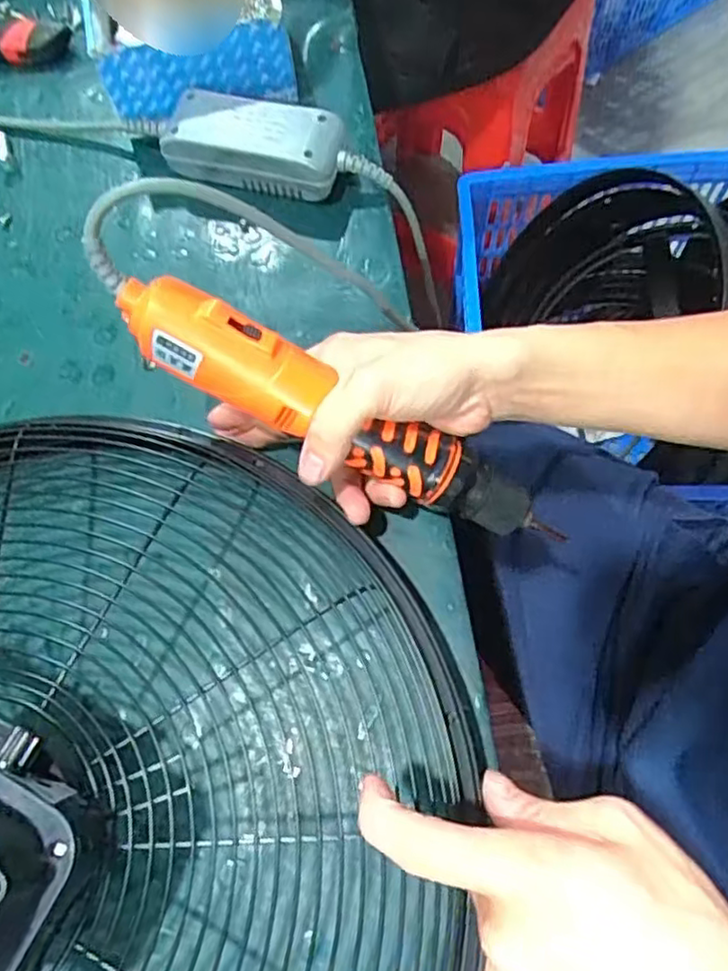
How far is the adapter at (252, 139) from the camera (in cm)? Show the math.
Edge pixels: (161, 129), (338, 160)
Actual size ≈ 12.8 cm
Apparent size = √((338 - 161)² + (160 - 129)²) = 180 px
Focal length ≈ 660 px
Depth = focal length × actual size / apparent size = 660 × 12.8 / 180 = 46.9 cm
